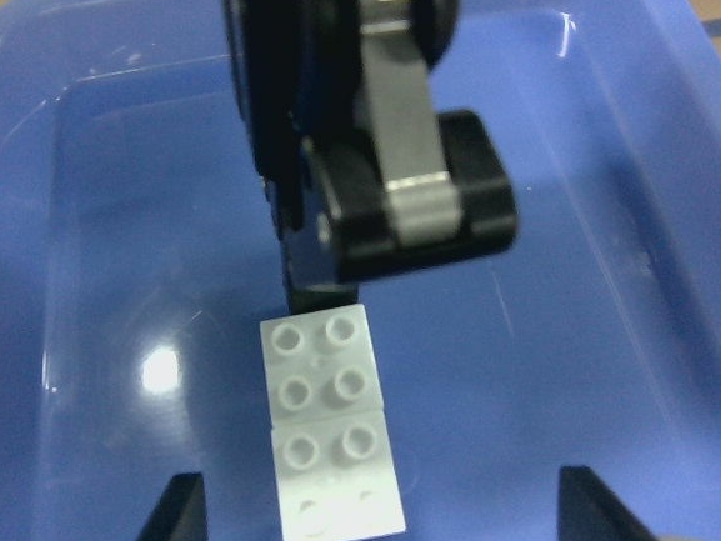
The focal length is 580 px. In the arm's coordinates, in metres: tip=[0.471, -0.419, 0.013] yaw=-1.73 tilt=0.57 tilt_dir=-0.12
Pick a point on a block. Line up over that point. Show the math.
Block: at (334, 464)
Going straight down, the gripper lands at: (377, 482)
Error right in the image ≈ -0.012 m
Error up in the image ≈ 0.004 m
Image right, in the arm's axes = (cos(yaw), sin(yaw)) = (cos(-1.73), sin(-1.73)) = (-0.159, -0.987)
Image up, in the arm's axes = (-sin(yaw), cos(yaw)) = (0.987, -0.159)
Move = error right × image right + error up × image up = -0.012 × (-0.159, -0.987) + 0.004 × (0.987, -0.159) = (0.006, 0.011) m
Target = tip + move = (0.471, -0.419) + (0.006, 0.011) = (0.477, -0.408) m
Length of the move = √(0.006² + 0.011²) = 0.013 m
Lined up before moving (within 0.02 m)? 0.013 < 0.02, so yes
